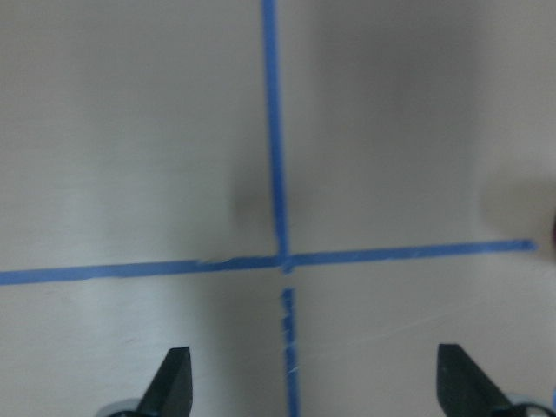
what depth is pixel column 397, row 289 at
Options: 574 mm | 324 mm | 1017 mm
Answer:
324 mm
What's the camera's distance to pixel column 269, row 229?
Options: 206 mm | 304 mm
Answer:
304 mm
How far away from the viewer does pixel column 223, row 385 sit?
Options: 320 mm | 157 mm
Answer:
320 mm
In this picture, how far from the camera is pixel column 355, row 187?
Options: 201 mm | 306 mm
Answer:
306 mm
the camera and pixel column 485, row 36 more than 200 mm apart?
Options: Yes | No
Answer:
Yes
